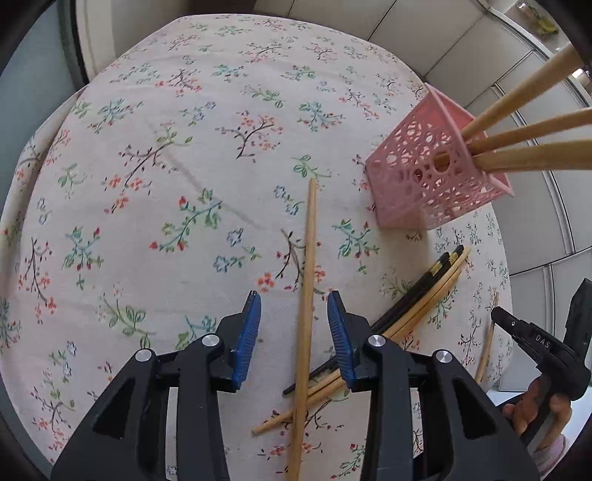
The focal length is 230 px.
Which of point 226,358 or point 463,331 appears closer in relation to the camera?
point 226,358

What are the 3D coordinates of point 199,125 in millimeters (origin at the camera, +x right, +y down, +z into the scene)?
(-85, -102, 169)

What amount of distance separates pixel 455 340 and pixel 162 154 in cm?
34.5

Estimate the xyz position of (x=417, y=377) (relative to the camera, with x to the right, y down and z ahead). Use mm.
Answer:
(45, 50, 65)

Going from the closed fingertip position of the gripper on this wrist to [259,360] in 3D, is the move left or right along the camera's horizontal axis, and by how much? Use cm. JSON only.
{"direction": "left", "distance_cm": 2.4}

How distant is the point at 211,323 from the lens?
13.3 cm

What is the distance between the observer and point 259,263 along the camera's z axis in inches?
6.10

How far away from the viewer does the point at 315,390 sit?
13.3cm

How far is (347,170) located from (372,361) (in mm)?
173

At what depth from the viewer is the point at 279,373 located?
0.14 meters

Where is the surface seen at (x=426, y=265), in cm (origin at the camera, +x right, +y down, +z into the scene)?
(13.3, 2.4, 20.7)

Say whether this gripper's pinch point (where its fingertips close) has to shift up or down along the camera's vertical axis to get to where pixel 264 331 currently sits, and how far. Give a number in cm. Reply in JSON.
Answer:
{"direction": "down", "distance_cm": 2.4}

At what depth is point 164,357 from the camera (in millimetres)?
71

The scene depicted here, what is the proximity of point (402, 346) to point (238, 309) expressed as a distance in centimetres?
14.4

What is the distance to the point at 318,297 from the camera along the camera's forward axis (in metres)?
0.16

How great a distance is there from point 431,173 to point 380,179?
6.0cm

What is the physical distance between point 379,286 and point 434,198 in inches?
3.40

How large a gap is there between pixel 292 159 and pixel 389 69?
0.34 meters

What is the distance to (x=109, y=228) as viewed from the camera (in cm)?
12.4

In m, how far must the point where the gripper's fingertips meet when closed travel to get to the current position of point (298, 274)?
0.03

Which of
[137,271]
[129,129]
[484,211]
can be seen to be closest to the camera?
[137,271]

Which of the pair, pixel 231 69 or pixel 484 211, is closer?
pixel 231 69

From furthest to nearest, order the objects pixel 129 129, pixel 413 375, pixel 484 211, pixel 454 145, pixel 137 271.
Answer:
pixel 484 211
pixel 129 129
pixel 137 271
pixel 454 145
pixel 413 375

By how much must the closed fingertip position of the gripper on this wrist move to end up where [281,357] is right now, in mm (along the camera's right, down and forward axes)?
(-10, 43, 10)

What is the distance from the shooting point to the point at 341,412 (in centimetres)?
13.9

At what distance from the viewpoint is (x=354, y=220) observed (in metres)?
0.19
